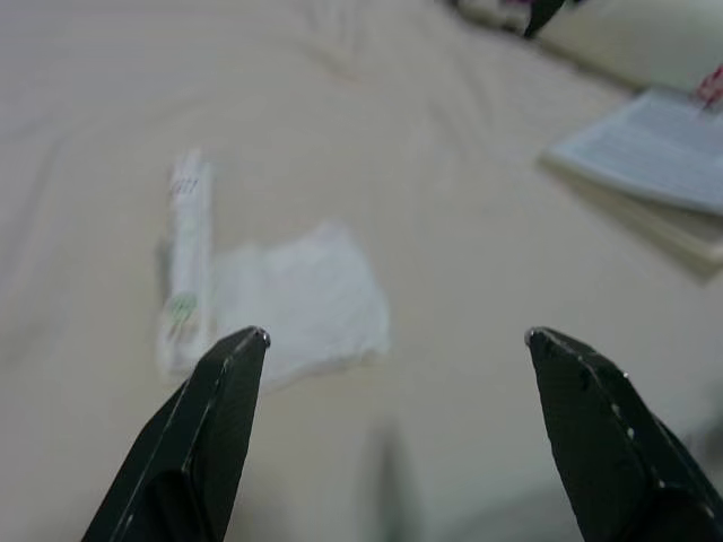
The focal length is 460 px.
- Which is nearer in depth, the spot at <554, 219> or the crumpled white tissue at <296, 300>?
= crumpled white tissue at <296, 300>
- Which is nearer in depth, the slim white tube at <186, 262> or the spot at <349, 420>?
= spot at <349, 420>
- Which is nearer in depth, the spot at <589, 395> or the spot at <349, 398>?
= spot at <589, 395>
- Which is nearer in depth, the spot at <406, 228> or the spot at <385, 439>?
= spot at <385, 439>
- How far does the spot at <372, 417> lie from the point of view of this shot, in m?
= 0.205
